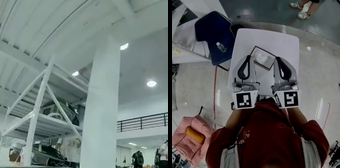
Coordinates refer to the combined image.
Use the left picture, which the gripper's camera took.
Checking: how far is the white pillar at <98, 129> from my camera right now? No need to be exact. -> Close to 3 feet.
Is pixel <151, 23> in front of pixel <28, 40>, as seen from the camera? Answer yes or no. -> Yes
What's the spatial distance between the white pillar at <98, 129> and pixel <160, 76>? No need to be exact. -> Best guess: 20 feet.
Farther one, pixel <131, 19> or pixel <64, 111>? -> Pixel <131, 19> lies farther out.
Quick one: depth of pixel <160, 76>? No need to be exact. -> The camera is 19 feet from pixel <160, 76>.
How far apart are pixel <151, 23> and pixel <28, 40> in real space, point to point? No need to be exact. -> The distance is about 6 feet.
